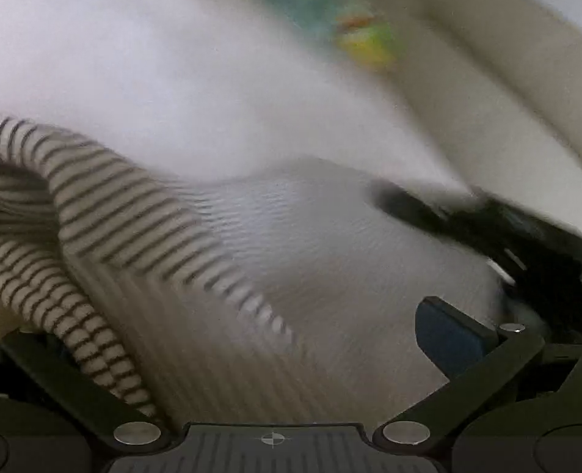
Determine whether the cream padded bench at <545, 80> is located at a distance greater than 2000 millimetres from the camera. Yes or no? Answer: no
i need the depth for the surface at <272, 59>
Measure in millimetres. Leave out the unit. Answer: 661
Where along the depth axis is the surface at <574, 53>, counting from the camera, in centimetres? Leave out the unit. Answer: 95
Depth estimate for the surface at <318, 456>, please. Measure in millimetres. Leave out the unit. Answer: 62
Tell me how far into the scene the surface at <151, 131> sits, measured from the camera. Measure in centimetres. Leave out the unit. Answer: 30
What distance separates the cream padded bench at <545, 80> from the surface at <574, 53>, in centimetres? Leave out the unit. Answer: 11
